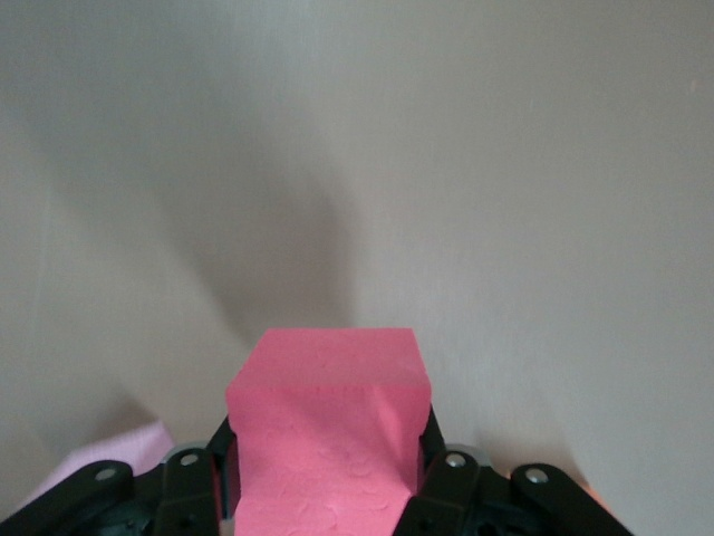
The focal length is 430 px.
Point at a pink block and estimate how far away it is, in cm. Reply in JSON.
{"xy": [328, 404], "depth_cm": 12.8}
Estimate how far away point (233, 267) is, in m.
0.246
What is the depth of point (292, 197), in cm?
24.0
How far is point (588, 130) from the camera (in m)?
0.242
